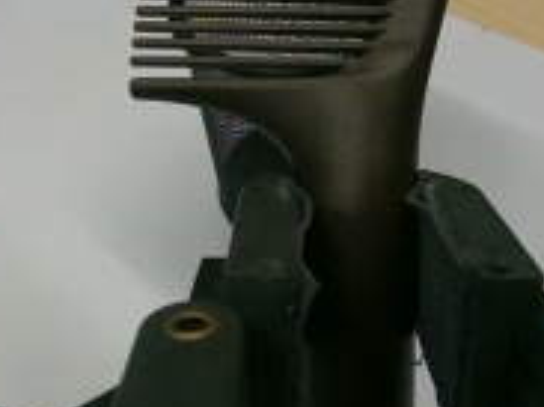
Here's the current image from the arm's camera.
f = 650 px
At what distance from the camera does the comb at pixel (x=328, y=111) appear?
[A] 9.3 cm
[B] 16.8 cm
A

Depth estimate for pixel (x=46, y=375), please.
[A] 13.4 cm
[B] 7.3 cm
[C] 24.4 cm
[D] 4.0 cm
C

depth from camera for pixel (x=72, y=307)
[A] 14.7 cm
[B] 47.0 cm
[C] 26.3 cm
C

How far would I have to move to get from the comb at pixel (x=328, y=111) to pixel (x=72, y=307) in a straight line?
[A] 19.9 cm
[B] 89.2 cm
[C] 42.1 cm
A

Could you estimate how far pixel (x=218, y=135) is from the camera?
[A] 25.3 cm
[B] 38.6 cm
A

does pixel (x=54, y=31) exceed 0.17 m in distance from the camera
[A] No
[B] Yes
B

